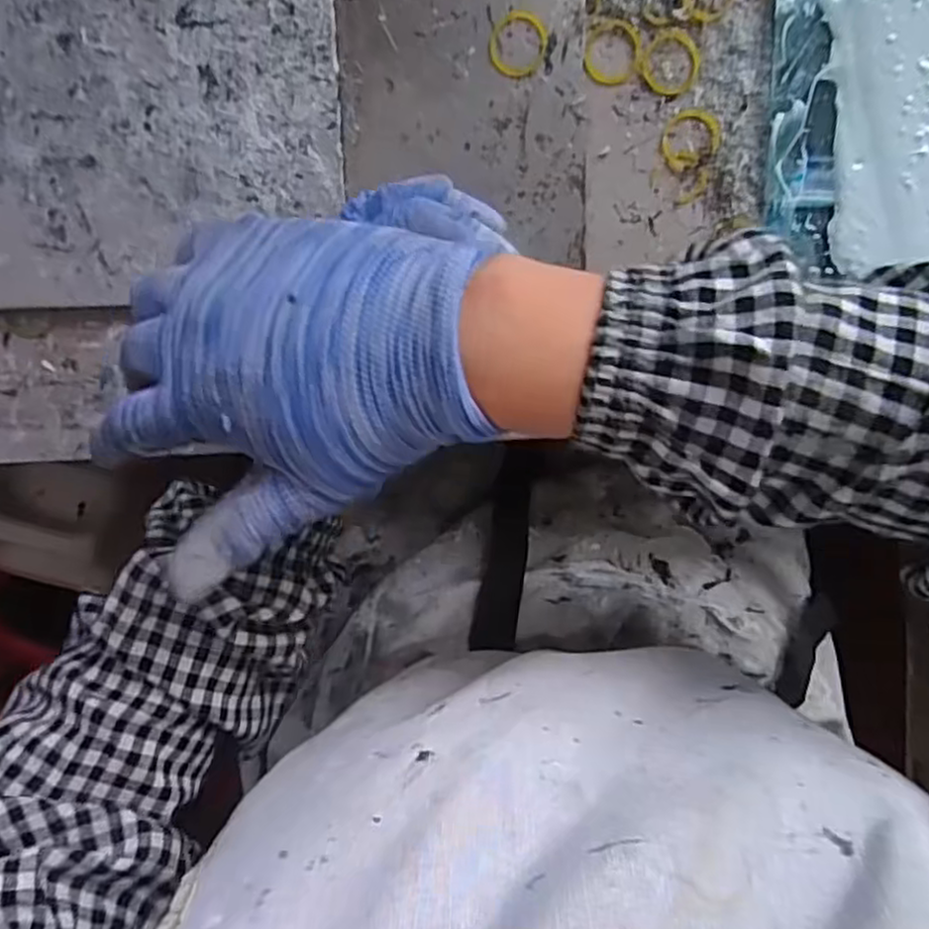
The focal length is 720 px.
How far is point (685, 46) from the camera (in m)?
0.360
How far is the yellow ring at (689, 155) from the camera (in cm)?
36.7
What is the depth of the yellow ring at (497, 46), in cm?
35.3
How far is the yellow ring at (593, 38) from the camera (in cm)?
36.3
